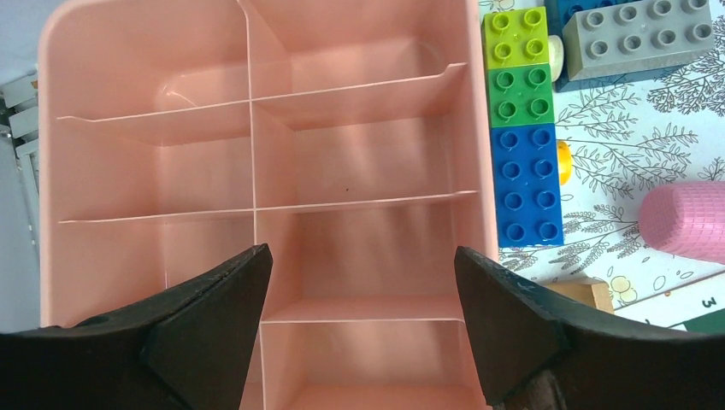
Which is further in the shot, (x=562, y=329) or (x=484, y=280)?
(x=484, y=280)

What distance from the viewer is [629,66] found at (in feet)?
0.650

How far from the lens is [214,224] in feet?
0.886

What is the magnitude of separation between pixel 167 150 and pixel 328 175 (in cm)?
13.0

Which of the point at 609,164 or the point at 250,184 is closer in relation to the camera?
the point at 609,164

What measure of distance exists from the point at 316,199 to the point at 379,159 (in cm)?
5.2

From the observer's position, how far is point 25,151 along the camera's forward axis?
1.080 feet

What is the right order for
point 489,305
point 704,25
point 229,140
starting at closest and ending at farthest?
1. point 489,305
2. point 704,25
3. point 229,140

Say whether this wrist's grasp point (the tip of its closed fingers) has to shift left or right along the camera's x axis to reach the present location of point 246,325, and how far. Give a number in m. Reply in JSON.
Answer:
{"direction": "left", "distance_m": 0.037}

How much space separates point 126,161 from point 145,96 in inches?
2.16

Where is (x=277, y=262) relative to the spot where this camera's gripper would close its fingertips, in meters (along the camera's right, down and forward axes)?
(-0.049, 0.013, 0.066)

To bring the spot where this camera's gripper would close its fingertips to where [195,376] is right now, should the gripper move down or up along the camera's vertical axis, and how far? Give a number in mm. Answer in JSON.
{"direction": "down", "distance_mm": 21}

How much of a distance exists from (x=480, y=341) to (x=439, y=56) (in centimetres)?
19.2

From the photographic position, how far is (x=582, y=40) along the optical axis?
0.197m

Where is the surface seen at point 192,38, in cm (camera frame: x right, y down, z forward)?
(-11.2, -11.1, 23.7)

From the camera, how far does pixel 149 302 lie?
8.8 centimetres

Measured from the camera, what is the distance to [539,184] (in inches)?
7.44

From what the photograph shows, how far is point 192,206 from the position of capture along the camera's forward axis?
10.80 inches

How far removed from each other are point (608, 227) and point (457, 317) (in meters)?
0.124

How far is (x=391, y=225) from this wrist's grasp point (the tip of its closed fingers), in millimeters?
101

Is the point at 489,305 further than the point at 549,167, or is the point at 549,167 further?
the point at 549,167

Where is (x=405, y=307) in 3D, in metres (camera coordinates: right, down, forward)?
(0.023, 0.055, 0.207)

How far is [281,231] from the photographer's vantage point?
0.743 ft

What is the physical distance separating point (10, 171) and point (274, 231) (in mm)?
304

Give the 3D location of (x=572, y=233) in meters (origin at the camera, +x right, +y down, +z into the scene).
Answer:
(0.130, 0.015, 0.228)

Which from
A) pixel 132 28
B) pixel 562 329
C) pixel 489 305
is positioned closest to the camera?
pixel 562 329

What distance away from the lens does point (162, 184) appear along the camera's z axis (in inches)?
10.97
